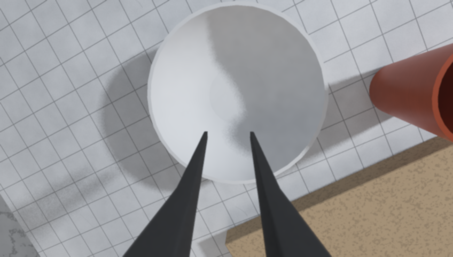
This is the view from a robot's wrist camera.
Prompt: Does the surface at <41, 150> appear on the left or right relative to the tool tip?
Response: left

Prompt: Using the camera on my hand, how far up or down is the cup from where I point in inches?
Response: 0.9 in up

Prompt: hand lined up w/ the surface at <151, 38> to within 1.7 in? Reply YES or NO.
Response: NO

